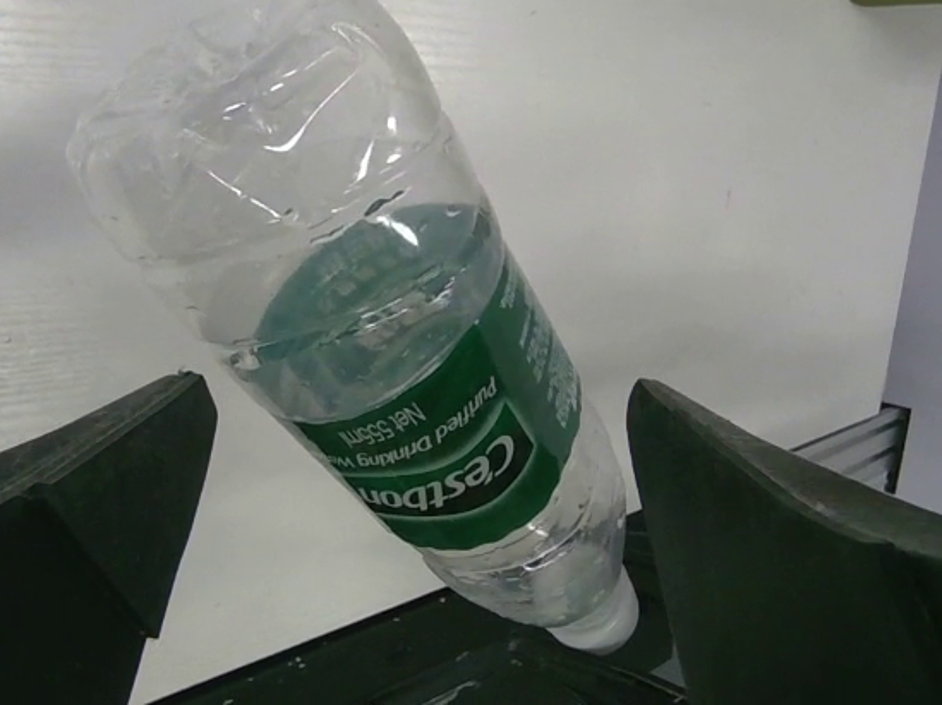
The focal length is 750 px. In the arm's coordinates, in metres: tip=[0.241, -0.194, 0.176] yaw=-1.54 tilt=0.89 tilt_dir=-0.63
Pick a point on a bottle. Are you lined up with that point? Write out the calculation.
Bottle: pixel (326, 223)
Going straight down, the gripper lands at: (417, 391)
Offset right in the picture ~ -0.019 m
Offset up in the picture ~ 0.035 m
Picture right, in the arm's axes = (cos(yaw), sin(yaw)) = (cos(-1.54), sin(-1.54)) = (0.031, -1.000)
Picture up, in the arm's axes = (-sin(yaw), cos(yaw)) = (1.000, 0.031)
Move = offset right * picture right + offset up * picture up = -0.019 * (0.031, -1.000) + 0.035 * (1.000, 0.031) = (0.034, 0.020) m
Goal = tip + move = (0.241, -0.194) + (0.034, 0.020) = (0.275, -0.174) m
Distance to move = sqrt(0.034**2 + 0.020**2) = 0.039 m
Lined up (within 0.02 m)? 0.039 >= 0.02, so no
